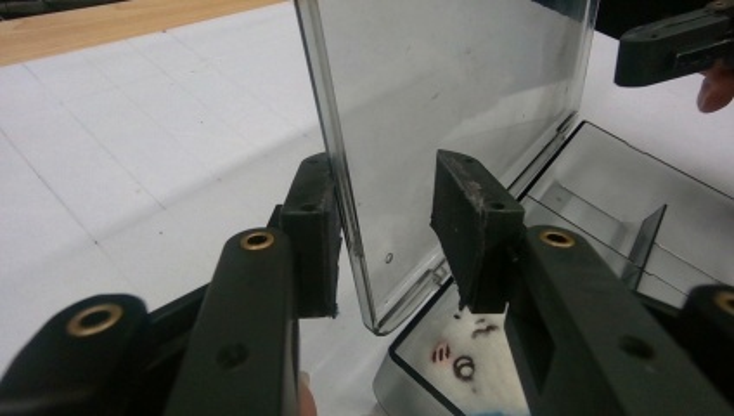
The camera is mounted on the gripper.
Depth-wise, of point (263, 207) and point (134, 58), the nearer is point (263, 207).
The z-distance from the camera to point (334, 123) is 87 mm.
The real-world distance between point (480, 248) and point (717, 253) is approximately 238 mm.
